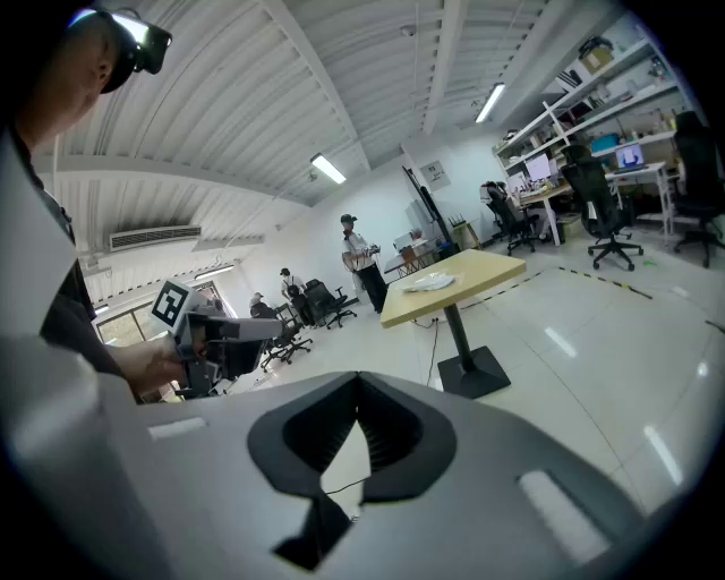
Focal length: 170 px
What is the direct line distance between point (x=361, y=315) and point (x=384, y=244)?
A. 1.8 m
B. 0.2 m
C. 0.5 m
D. 0.9 m
Answer: A
camera to point (x=359, y=167) distance pls
A. 0.8 m
B. 3.4 m
C. 1.6 m
Answer: B
In terms of distance to the camera, which is greater: point (x=361, y=315) or point (x=384, y=244)?
A. point (x=384, y=244)
B. point (x=361, y=315)
Answer: A
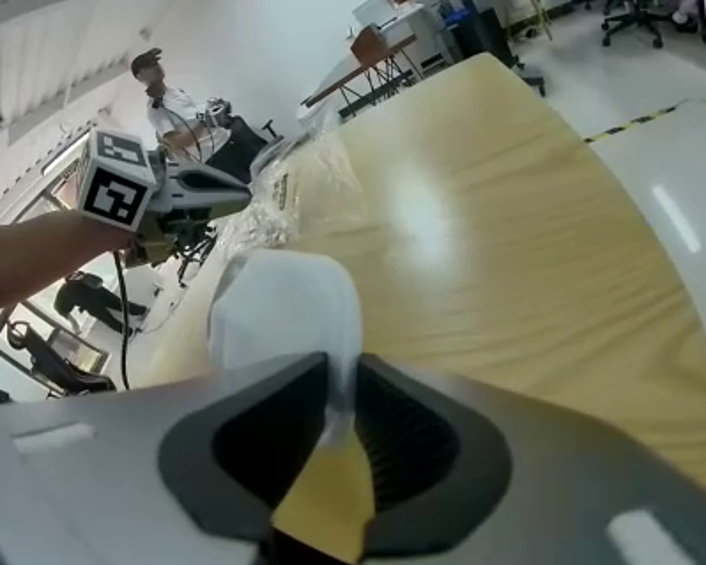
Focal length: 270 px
What is the direct line distance between point (x=526, y=259) and point (x=167, y=172)?
A. 0.6 m
B. 1.0 m
C. 0.2 m
D. 0.4 m
Answer: D
camera to point (x=342, y=139) distance pls
A. 0.5 m
B. 0.3 m
Answer: A
In terms of distance to the camera, which is greater: point (x=526, y=259) or point (x=257, y=116)?
A. point (x=526, y=259)
B. point (x=257, y=116)
Answer: B
